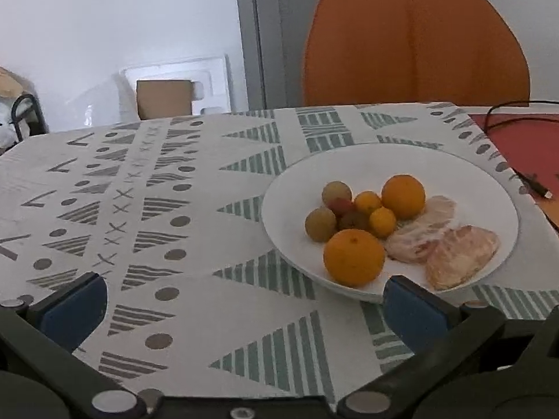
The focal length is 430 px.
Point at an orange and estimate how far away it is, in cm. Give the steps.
Position in the image: (353, 255)
Edges: (332, 237), (374, 279)
Apparent size = √((374 - 332)² + (279 - 237)²) = 59 px
Real size ≈ 4.2 cm
Distance from the camera = focal length × real size / apparent size = 430 × 4.2 / 59 = 30.6 cm
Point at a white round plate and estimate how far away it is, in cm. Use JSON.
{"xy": [363, 166], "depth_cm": 40.2}
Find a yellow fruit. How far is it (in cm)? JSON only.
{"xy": [382, 221], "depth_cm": 32.9}
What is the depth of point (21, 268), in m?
0.358
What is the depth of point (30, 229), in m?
0.410
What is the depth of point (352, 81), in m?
0.787
